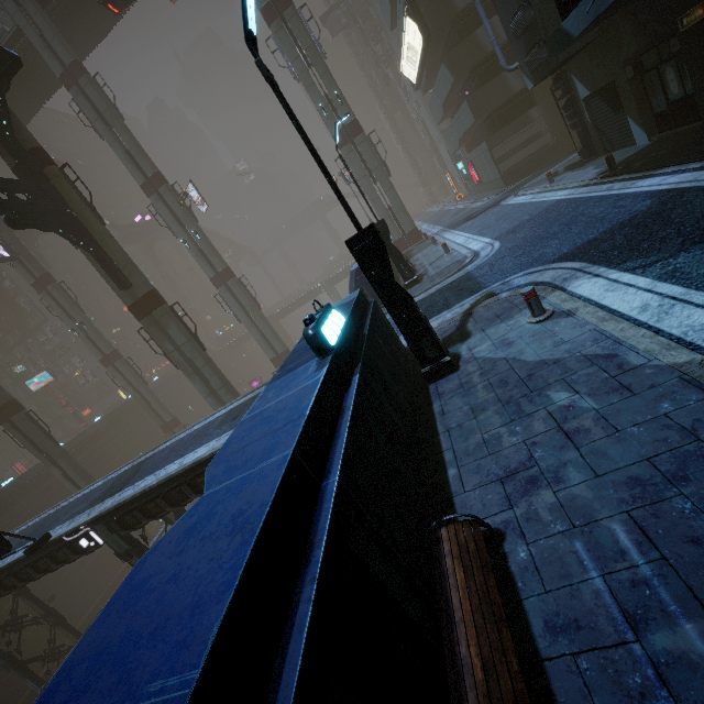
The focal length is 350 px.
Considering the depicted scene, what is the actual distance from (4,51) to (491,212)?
25209 mm

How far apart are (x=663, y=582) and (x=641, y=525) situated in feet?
1.44

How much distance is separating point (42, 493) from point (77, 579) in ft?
30.2

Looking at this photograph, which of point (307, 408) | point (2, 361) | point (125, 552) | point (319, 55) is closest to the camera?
point (307, 408)

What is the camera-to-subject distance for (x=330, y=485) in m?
2.54

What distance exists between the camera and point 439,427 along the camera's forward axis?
532cm

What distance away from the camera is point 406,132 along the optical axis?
62.7 meters

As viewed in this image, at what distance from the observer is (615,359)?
14.5ft

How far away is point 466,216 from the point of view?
24812 mm

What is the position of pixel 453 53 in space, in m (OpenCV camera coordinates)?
(6.72, -19.71, 23.23)

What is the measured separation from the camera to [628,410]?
3670 millimetres

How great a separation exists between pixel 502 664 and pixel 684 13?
15.2 m

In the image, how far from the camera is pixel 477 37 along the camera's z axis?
22.8 meters

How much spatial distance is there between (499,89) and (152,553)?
101 ft

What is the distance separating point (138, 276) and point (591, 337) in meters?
22.9

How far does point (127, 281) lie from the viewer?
67.7 ft

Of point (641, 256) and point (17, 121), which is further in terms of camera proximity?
point (17, 121)

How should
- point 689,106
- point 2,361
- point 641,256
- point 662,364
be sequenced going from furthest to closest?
1. point 2,361
2. point 689,106
3. point 641,256
4. point 662,364

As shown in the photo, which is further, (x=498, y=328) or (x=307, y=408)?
(x=498, y=328)

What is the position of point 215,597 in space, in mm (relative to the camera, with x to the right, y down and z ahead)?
(-627, 1126, 1612)

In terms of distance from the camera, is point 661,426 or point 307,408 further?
point 661,426

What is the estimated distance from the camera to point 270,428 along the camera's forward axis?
3.22 m

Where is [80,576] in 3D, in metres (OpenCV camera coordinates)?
(-26.96, 22.37, 35.00)
